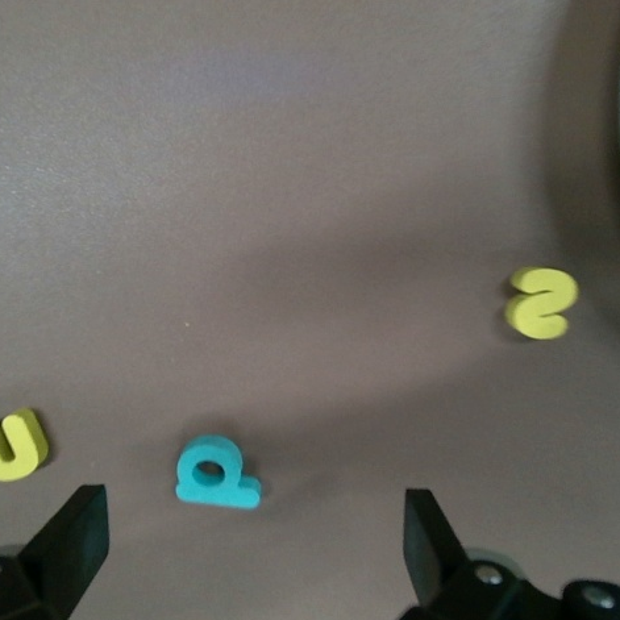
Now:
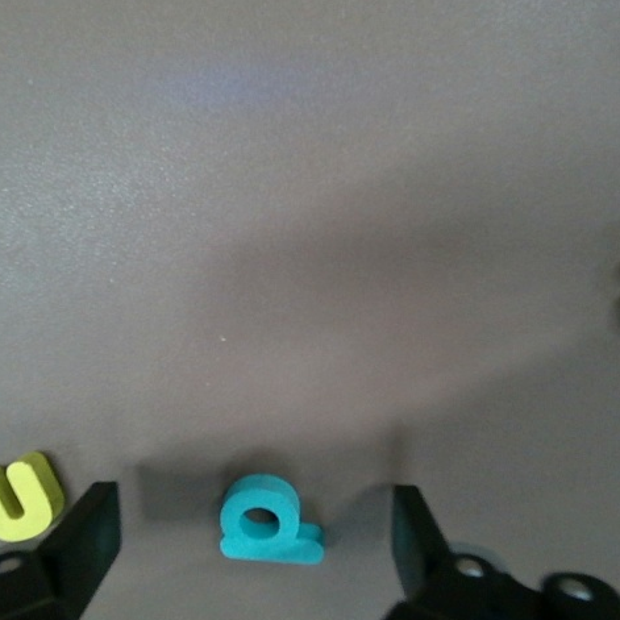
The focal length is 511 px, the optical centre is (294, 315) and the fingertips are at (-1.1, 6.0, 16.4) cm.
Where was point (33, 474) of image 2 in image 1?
[24, 426]
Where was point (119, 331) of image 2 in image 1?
[102, 312]
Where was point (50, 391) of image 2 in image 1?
[42, 359]
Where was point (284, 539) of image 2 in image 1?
[228, 487]
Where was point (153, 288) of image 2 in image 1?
[132, 280]
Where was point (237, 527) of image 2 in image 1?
[190, 476]
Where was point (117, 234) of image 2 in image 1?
[105, 234]
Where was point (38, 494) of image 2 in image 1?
[28, 442]
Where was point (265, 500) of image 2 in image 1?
[215, 455]
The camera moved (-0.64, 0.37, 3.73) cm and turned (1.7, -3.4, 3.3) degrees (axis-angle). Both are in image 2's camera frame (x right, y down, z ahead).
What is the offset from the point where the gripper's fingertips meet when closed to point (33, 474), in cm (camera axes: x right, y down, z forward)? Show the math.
Match in image 1: (24, 426)
Lens distortion: small
With the camera's turn undone = (24, 426) rotated by (-1.7, 3.4, -3.3) degrees = (67, 453)
Shift in x = 67 − 33 = 34 px
Pixels from centre = 67 − 294 = -227 px
Depth = (focal length × move right − pixels from centre × move ahead) / shift = (511 × (-0.64) − (-227) × 3.73) / 34 = (-327.04 − (-846.71)) / 34 = 519.67 / 34 = 15.3 cm
Right of the camera = (x − centre x) × depth / focal length = (33 − 294) × 15.3 / 511 = -7.8 cm
Down from the camera = (y − centre y) × depth / focal length = (474 − 315) × 15.3 / 511 = 4.8 cm
Offset = (right, down, depth) − fingertips = (-7.8, 4.8, 15.3) − (-1.1, 6.0, 16.4) = (-6.7, -1.2, -1.1) cm
Between the fingers? no
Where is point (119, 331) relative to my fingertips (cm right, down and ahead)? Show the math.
Match in image 1: (102, 312)
Lens distortion: small
With the camera's turn undone = (102, 312) rotated by (-1.7, 3.4, -3.3) degrees = (136, 337)
Shift in x = 136 − 119 = 17 px
Pixels from centre = 136 − 294 = -158 px
Depth = (focal length × move right − pixels from centre × move ahead) / shift = (511 × (-0.64) − (-158) × 3.73) / 17 = (-327.04 − (-589.34)) / 17 = 262.3 / 17 = 15.4 cm
Right of the camera = (x − centre x) × depth / focal length = (119 − 294) × 15.4 / 511 = -5.3 cm
Down from the camera = (y − centre y) × depth / focal length = (331 − 315) × 15.4 / 511 = 0.5 cm
Offset = (right, down, depth) − fingertips = (-5.3, 0.5, 15.4) − (-1.1, 6.0, 16.4) = (-4.2, -5.5, -1.0) cm
Between the fingers? no
